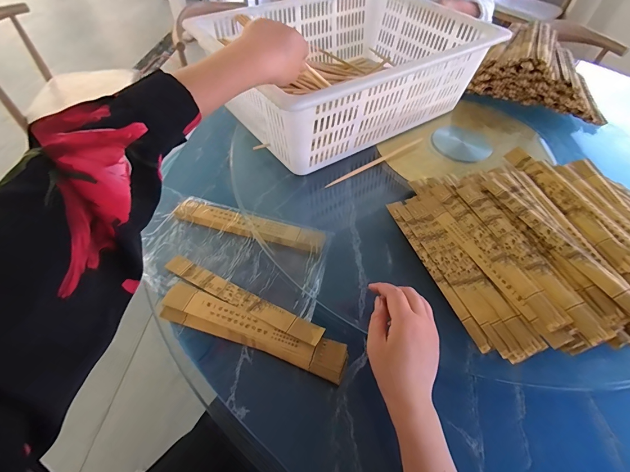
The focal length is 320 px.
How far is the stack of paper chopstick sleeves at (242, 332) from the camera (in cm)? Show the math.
Endpoints: (164, 297), (345, 365)
Physical span ~ 26.1 cm
Span in the image = sqrt((345 - 164)**2 + (365 - 297)**2) = 193 px
Depth = focal length * physical span / span in the image = 320 * 26.1 / 193 = 43.3 cm
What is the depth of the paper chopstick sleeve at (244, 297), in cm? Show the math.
Endpoints: (169, 261), (321, 338)
Physical span ~ 24.4 cm
Span in the image = sqrt((321 - 169)**2 + (338 - 261)**2) = 170 px
Depth = focal length * physical span / span in the image = 320 * 24.4 / 170 = 45.9 cm
